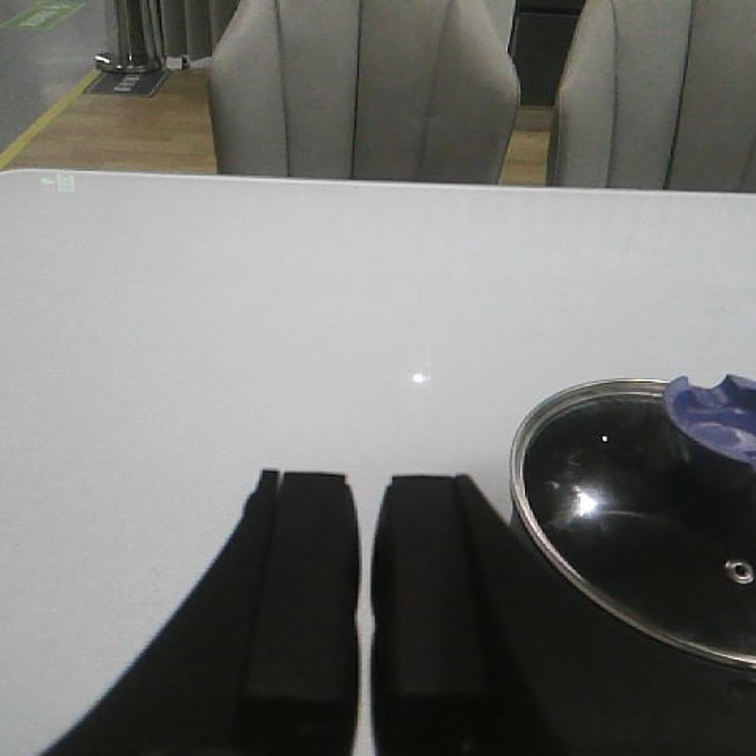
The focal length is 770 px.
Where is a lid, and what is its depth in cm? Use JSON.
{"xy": [699, 510], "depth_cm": 34.0}
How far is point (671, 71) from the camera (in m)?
1.271
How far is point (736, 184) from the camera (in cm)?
130.5
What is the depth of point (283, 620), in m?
0.083
